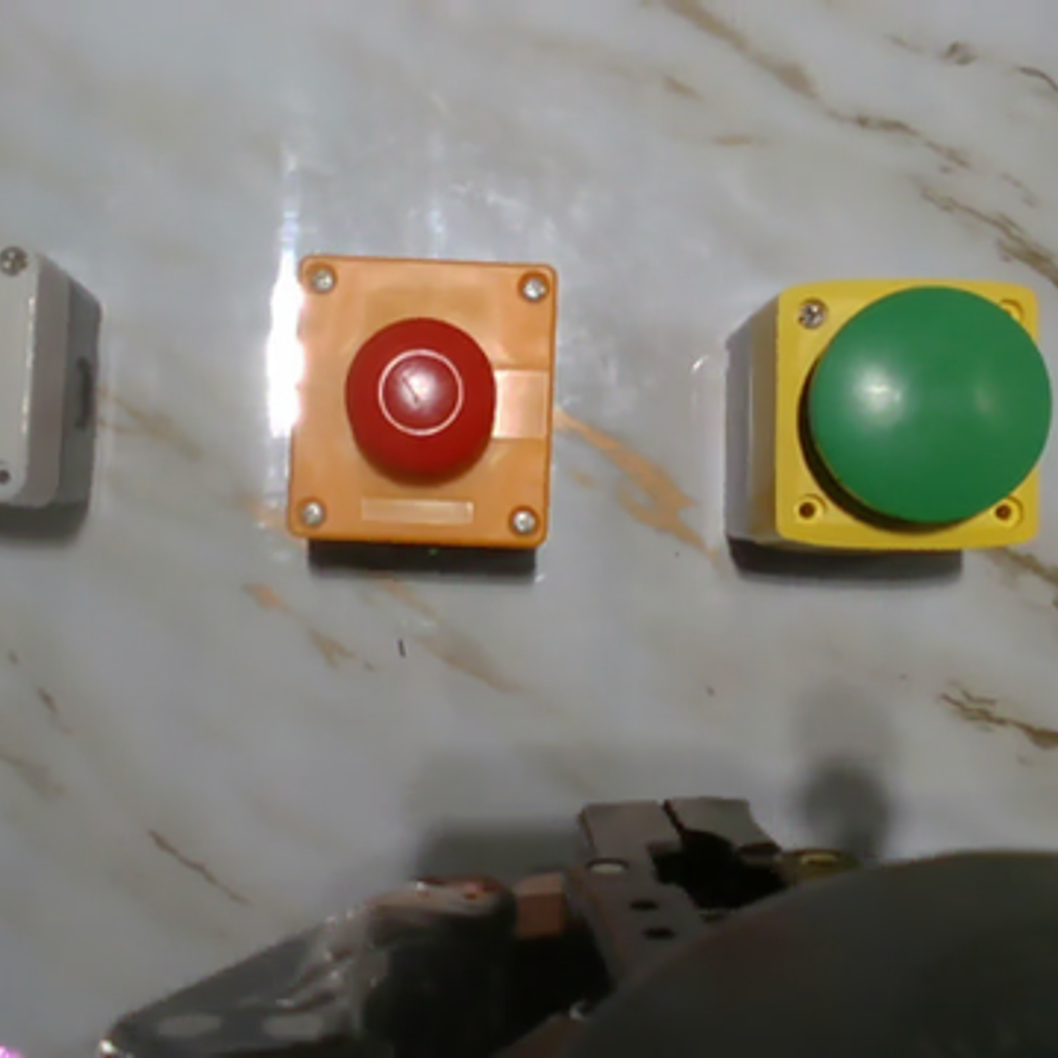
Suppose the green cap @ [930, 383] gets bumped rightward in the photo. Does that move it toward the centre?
no
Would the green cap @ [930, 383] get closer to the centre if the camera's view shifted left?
no
